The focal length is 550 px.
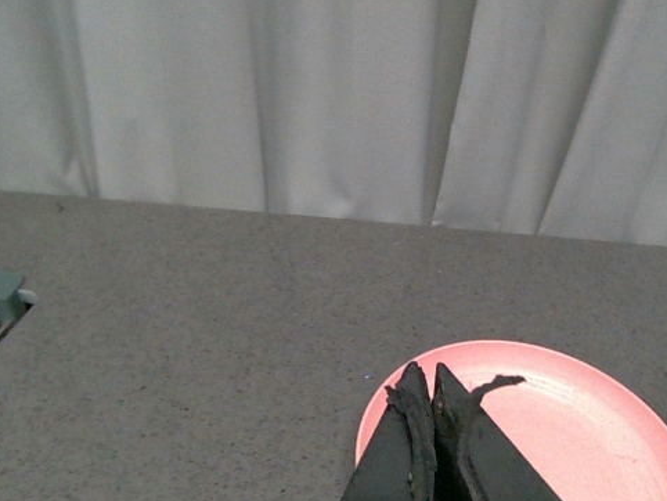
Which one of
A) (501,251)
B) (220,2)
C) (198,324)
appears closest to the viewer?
(198,324)

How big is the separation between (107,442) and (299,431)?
139mm

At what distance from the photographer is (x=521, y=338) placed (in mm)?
496

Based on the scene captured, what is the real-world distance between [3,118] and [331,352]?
0.485m

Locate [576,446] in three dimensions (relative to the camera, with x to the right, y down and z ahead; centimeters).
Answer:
(17.8, 14.3, 38.6)

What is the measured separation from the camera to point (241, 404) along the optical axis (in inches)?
16.96

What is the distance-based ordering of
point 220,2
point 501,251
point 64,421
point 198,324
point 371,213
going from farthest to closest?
point 371,213, point 501,251, point 220,2, point 198,324, point 64,421

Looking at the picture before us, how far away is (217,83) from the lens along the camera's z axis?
606 mm

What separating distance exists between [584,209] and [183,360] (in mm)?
464

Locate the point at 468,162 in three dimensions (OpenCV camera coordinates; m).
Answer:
(0.149, -0.096, 0.606)

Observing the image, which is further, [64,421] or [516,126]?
[516,126]

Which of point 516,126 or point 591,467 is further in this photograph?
point 516,126

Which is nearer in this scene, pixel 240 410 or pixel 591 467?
pixel 591 467

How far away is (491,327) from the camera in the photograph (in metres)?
0.508

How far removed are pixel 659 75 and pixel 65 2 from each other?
59.8 cm

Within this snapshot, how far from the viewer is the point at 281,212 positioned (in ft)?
2.283

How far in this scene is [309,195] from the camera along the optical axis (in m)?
0.676

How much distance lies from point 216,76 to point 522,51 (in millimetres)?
313

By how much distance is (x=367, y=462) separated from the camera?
0.236 ft

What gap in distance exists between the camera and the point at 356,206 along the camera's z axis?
2.198 ft

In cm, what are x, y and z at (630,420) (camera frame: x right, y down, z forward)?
(22.2, 12.6, 39.1)

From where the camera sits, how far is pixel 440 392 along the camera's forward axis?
8.9 centimetres

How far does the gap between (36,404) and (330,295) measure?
0.265 meters
